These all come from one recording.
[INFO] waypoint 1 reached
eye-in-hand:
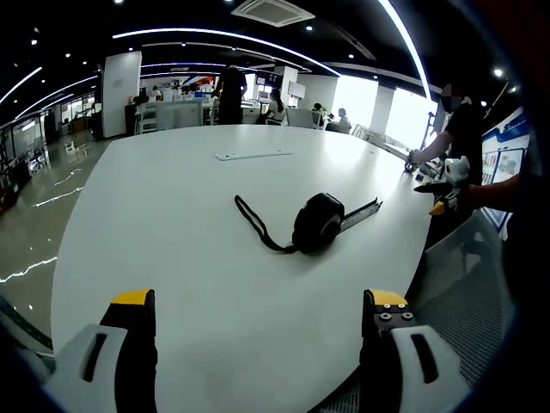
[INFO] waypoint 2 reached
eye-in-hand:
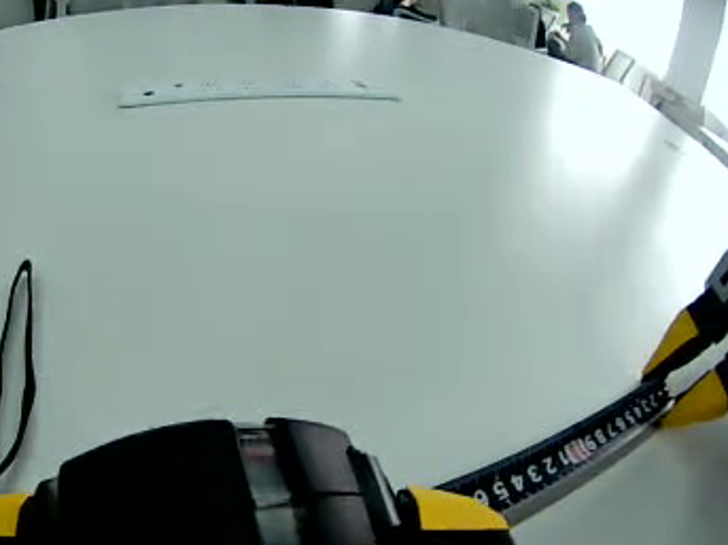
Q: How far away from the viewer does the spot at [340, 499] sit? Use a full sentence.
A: Measured from the camera, the spot at [340, 499] is 0.074 meters away.
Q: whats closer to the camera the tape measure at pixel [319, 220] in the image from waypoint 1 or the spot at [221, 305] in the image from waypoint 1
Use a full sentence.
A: Measured from the camera, the closer of the tape measure at pixel [319, 220] in the image from waypoint 1 and the spot at [221, 305] in the image from waypoint 1 is the spot at [221, 305] in the image from waypoint 1.
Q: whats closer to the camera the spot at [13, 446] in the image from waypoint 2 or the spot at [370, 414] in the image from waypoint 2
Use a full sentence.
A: Of the two, the spot at [13, 446] in the image from waypoint 2 and the spot at [370, 414] in the image from waypoint 2, the one nearest the camera is the spot at [13, 446] in the image from waypoint 2.
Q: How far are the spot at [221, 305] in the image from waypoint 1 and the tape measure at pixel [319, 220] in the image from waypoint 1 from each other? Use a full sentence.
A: The straight-line distance between the spot at [221, 305] in the image from waypoint 1 and the tape measure at pixel [319, 220] in the image from waypoint 1 is 0.170 meters.
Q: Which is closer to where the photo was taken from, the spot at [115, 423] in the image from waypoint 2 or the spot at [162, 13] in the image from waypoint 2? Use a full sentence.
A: Out of the spot at [115, 423] in the image from waypoint 2 and the spot at [162, 13] in the image from waypoint 2, closest to the camera is the spot at [115, 423] in the image from waypoint 2.
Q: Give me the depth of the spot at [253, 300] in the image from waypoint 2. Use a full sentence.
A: In camera coordinates, the spot at [253, 300] in the image from waypoint 2 has a depth of 0.205 meters.
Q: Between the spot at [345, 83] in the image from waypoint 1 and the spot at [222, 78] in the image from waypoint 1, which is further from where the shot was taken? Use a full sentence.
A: Of the spot at [222, 78] in the image from waypoint 1 and the spot at [345, 83] in the image from waypoint 1, the one farther from the camera is the spot at [345, 83] in the image from waypoint 1.
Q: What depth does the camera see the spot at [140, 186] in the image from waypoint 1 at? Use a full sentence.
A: The picture puts the spot at [140, 186] in the image from waypoint 1 at a depth of 0.360 meters.
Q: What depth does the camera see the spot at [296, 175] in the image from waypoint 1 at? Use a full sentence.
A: The picture puts the spot at [296, 175] in the image from waypoint 1 at a depth of 0.520 meters.
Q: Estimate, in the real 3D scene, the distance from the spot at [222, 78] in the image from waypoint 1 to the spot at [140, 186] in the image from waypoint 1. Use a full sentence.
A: Measured in 3D, the distance from the spot at [222, 78] in the image from waypoint 1 to the spot at [140, 186] in the image from waypoint 1 is 2.970 meters.
